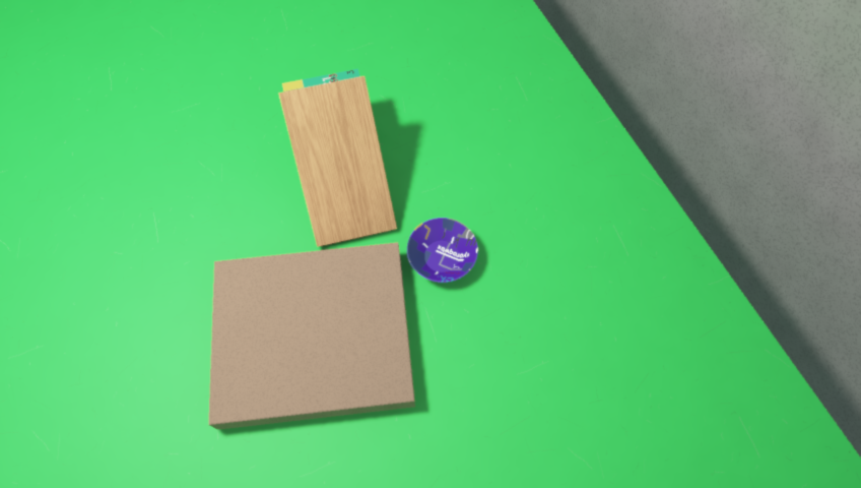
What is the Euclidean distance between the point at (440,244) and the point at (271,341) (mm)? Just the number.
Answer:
219
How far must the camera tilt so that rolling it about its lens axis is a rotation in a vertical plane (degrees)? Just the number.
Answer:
65
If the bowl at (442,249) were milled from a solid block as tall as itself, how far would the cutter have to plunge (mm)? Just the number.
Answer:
20
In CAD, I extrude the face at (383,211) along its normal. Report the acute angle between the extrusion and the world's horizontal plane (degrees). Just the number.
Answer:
49
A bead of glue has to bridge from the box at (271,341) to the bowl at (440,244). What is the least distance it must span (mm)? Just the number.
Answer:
8
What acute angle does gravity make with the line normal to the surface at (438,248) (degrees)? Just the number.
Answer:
0
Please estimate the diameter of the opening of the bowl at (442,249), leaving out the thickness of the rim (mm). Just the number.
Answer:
77
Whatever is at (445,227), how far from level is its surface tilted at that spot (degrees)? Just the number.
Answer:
46
